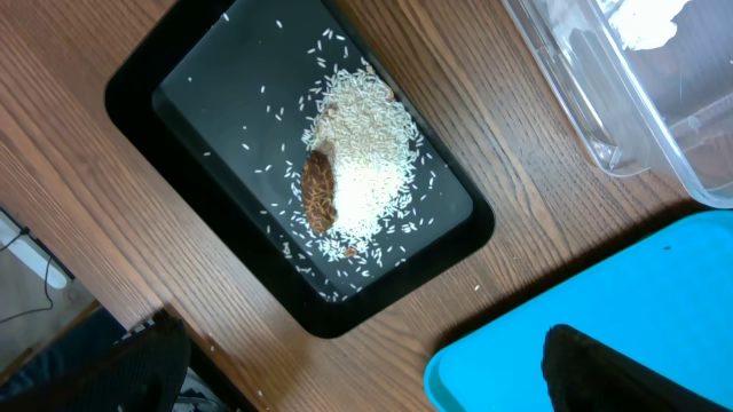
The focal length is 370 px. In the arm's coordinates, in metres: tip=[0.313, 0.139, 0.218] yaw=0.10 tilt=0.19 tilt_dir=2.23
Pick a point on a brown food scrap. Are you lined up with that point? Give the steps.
Brown food scrap: at (316, 187)
Going straight down, the gripper lands at: (393, 171)
Offset right in the picture ≈ -0.059 m
Offset up in the picture ≈ -0.011 m
Picture right, in the arm's axes = (cos(yaw), sin(yaw)) = (cos(0.10), sin(0.10)) = (0.995, 0.100)
Picture up, in the arm's axes = (-sin(yaw), cos(yaw)) = (-0.100, 0.995)
Move = offset right × picture right + offset up × picture up = -0.059 × (0.995, 0.100) + (-0.011) × (-0.100, 0.995) = (-0.058, -0.017) m
Goal = tip + move = (0.313, 0.139) + (-0.058, -0.017) = (0.255, 0.122) m
Length of the move = √((-0.058)² + (-0.017)²) = 0.060 m
Lined up (within 0.02 m)? 0.060 ≥ 0.02, so no
